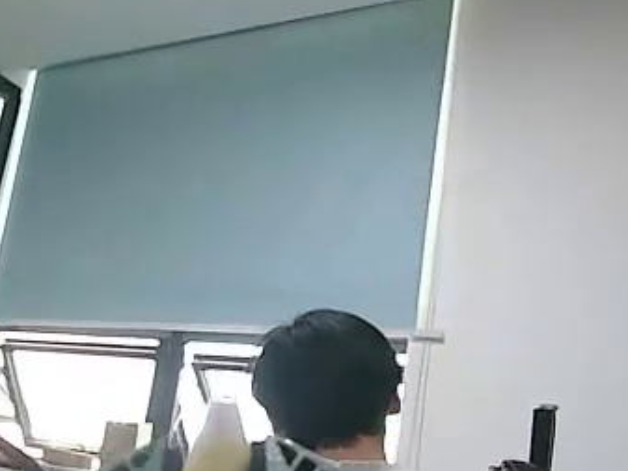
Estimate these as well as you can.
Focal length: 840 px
> 18 ft: is pixel (183, 120) farther than that from the camera?
No.
> Which one is less deep in the scene, pixel (528, 369) or pixel (125, 291)? Reply in plain English.
Pixel (528, 369) is in front.
> Report the depth value at pixel (455, 373). [feet] Reply in plain English.
Maybe 6.9 ft.
> Estimate depth: pixel (586, 257). [feet] Reply in plain English.
It's about 6.7 ft away.
> Depth estimate for pixel (599, 198), please. [feet] Reply in plain English.
Roughly 6.8 ft.
